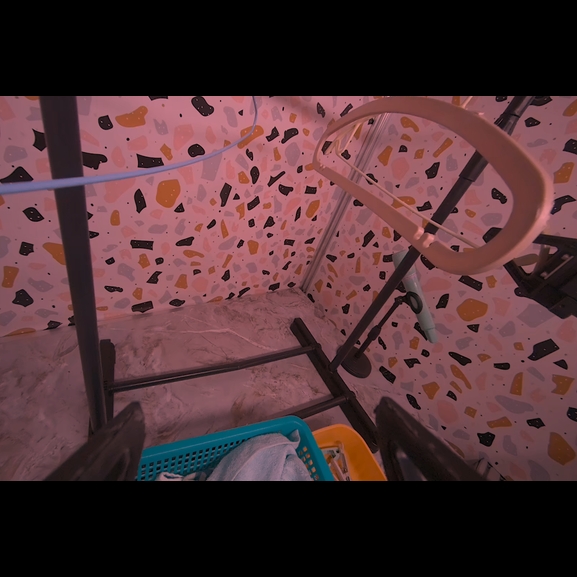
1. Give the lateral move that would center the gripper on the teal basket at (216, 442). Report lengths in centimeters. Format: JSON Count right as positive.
{"right_cm": -6.8}
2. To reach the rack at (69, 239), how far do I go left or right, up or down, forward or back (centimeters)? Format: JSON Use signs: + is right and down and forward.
{"right_cm": -16.9, "down_cm": -1.9, "forward_cm": 14.3}
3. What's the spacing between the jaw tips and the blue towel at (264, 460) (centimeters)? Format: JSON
{"result_cm": 37.0}
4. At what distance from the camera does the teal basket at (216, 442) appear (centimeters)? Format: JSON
{"result_cm": 39.2}
